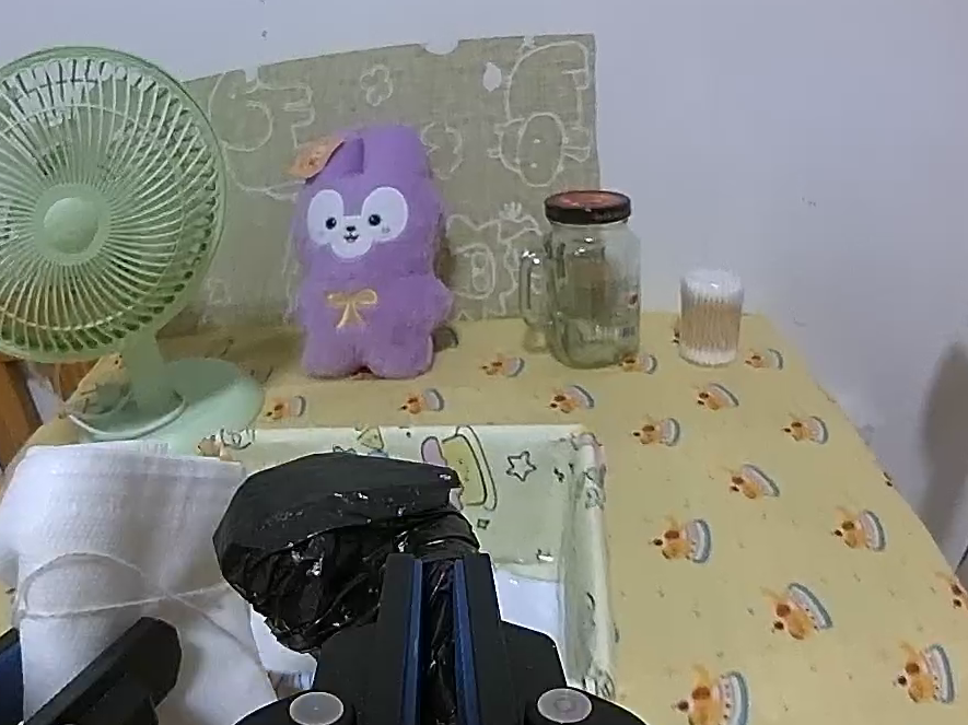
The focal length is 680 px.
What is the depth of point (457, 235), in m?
0.638
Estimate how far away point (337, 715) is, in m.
0.076
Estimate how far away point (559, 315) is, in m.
0.553
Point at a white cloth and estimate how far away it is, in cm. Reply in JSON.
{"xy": [101, 536], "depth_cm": 12.0}
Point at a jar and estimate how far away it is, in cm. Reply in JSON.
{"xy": [581, 280], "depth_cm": 53.1}
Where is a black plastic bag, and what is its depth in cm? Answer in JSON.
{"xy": [307, 536], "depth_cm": 13.4}
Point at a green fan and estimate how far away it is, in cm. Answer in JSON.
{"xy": [70, 196], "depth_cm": 35.6}
